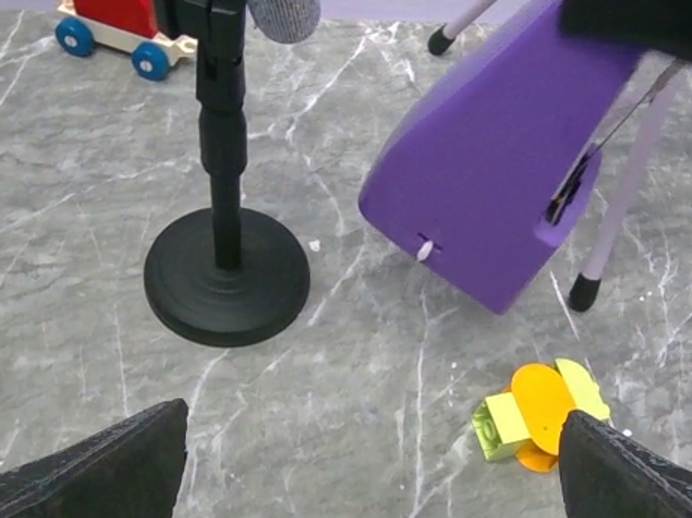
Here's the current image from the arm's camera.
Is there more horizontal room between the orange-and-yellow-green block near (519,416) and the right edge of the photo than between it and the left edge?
no

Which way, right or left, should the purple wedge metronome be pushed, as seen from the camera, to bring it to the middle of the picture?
left

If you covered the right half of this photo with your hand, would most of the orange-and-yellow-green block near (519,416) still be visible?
no

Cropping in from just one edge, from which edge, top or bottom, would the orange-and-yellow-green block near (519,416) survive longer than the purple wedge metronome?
top

